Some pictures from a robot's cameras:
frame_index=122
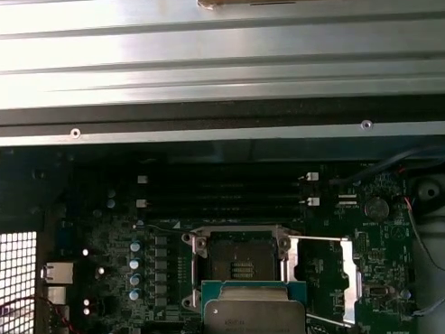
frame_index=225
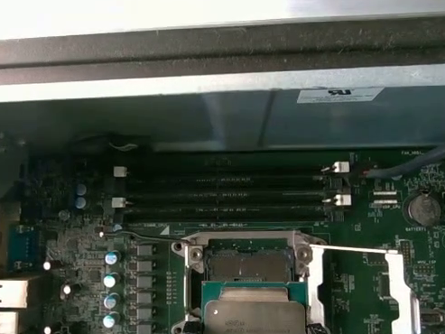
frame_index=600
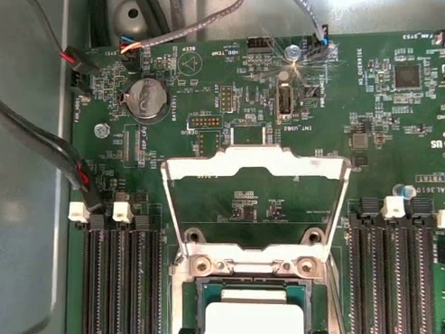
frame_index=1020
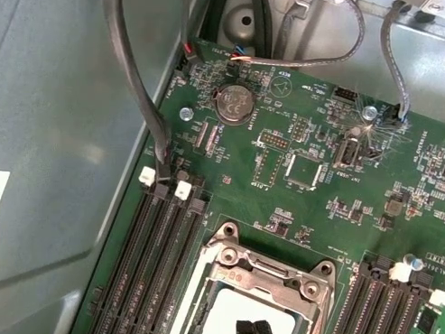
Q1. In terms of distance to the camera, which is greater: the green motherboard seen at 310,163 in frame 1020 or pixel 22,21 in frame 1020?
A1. the green motherboard seen at 310,163 in frame 1020

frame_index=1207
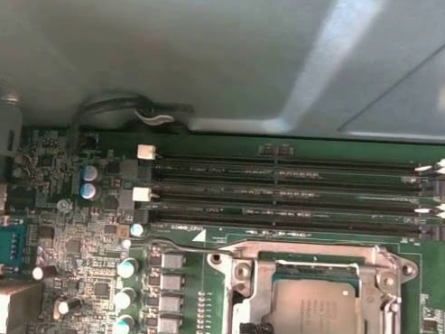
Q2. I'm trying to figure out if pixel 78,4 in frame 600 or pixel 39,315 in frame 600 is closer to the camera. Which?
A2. pixel 39,315 in frame 600

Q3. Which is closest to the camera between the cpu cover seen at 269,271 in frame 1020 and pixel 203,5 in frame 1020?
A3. the cpu cover seen at 269,271 in frame 1020

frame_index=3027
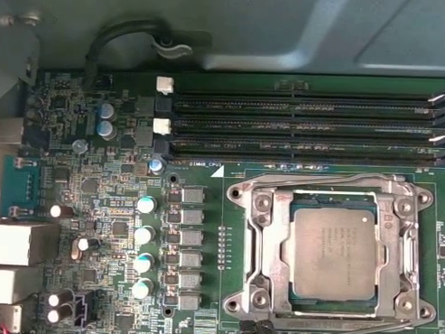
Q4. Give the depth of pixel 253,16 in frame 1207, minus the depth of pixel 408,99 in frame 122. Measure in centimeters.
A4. -8.0 centimetres

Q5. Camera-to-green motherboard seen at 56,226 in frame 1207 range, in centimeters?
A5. about 18.4 centimetres

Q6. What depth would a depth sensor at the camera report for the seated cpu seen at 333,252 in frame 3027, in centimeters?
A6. about 17.0 centimetres

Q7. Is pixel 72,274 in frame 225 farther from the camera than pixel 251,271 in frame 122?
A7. nope

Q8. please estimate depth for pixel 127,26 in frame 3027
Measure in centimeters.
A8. about 14.6 centimetres

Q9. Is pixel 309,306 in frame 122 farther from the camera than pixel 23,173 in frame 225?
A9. yep

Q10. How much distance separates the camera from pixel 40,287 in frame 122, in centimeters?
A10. about 28.1 centimetres

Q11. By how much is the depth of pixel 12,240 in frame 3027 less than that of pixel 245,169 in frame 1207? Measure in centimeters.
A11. 3.3 centimetres

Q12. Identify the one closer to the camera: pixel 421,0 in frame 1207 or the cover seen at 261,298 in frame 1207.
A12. pixel 421,0 in frame 1207

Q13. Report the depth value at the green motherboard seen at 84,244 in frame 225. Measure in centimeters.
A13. about 24.4 centimetres

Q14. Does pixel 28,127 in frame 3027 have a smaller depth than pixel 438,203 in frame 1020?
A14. yep

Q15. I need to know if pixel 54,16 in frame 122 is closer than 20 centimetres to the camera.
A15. nope

